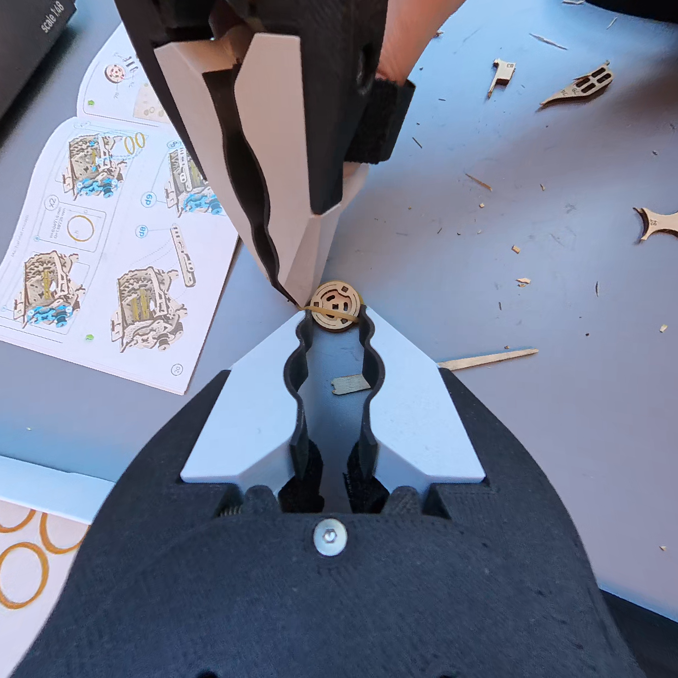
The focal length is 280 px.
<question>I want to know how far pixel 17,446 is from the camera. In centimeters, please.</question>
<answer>15.3cm.</answer>
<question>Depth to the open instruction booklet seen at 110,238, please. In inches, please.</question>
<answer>6.8in.</answer>
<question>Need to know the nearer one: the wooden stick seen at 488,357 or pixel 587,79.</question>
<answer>The wooden stick seen at 488,357.</answer>
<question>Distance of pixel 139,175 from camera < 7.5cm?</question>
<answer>No.</answer>
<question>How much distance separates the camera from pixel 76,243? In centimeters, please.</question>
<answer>17.4cm.</answer>
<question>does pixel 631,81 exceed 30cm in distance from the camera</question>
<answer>No.</answer>
